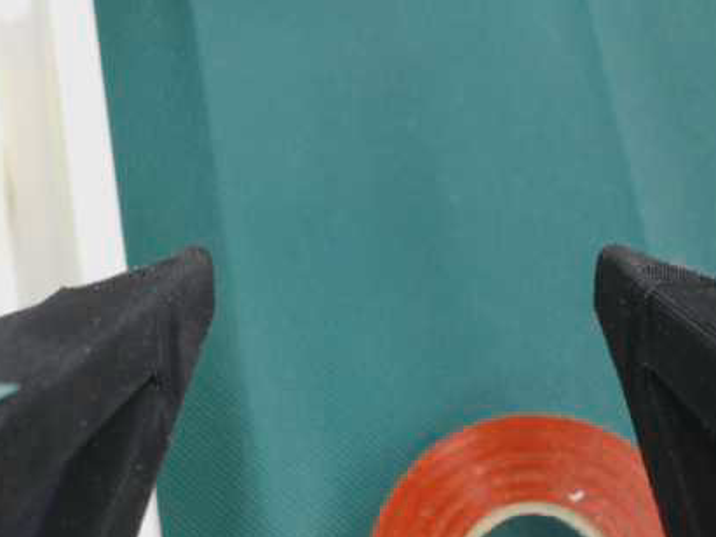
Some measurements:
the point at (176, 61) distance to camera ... 293 mm
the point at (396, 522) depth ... 243 mm
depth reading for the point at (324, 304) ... 274 mm
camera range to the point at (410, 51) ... 286 mm
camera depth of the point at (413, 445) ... 264 mm
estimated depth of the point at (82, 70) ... 249 mm
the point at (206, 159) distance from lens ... 286 mm
